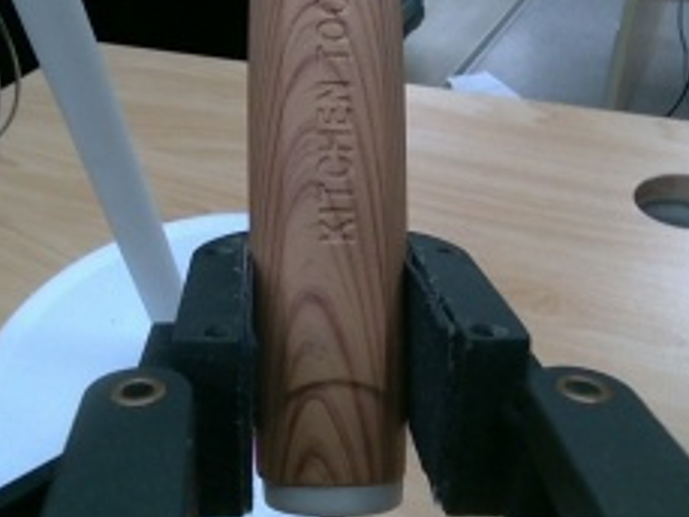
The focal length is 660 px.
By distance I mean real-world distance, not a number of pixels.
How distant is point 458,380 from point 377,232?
1.02 inches

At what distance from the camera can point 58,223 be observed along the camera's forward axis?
1.316ft

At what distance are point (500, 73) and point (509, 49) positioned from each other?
6.00 inches

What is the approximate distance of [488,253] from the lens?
34.8 centimetres

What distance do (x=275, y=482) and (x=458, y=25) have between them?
233.3 centimetres

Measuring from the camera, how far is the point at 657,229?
0.353 m

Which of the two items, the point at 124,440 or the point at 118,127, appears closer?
the point at 124,440

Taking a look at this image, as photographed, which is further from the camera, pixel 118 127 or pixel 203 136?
pixel 203 136

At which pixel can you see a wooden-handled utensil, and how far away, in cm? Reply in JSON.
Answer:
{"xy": [326, 181], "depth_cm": 9.3}

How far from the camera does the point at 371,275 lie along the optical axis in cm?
9.3

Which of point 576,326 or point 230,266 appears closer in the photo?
point 230,266

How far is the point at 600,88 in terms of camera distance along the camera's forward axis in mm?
1816

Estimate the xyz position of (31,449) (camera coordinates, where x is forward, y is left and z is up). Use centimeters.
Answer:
(26.4, 13.3, -8.1)

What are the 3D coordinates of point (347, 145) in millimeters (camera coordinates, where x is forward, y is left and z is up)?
(94, 0, 16)

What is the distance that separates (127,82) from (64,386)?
342mm

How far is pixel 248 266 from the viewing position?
9.5 cm

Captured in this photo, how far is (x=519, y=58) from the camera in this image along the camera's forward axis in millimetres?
2004

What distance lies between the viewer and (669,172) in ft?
1.276
